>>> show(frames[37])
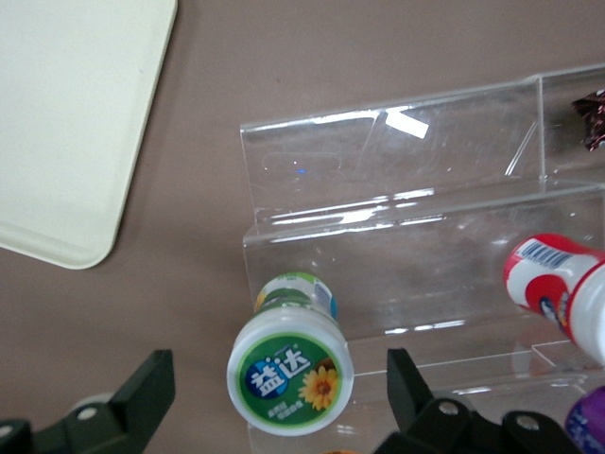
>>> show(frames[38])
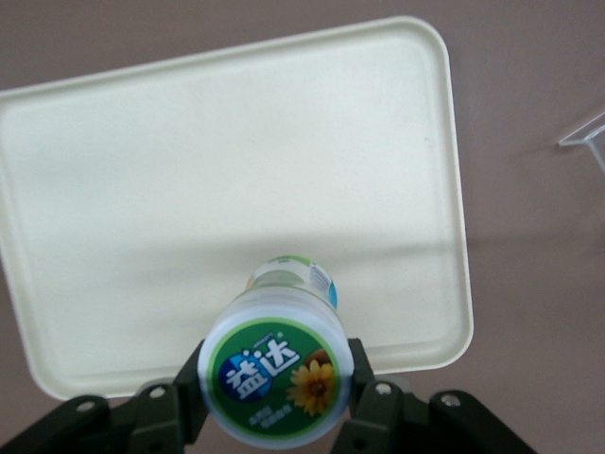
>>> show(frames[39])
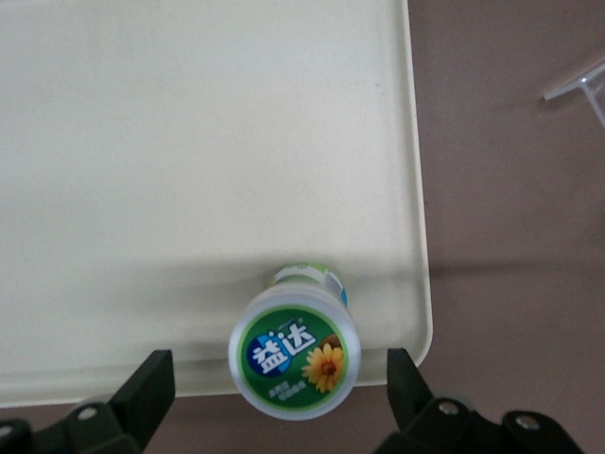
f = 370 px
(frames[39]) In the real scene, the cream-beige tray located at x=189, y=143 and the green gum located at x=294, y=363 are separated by fifteen centimetres, point to point.
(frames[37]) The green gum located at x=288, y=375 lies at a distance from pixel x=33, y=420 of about thirty-four centimetres.
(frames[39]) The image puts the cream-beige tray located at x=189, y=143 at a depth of twenty-three centimetres.
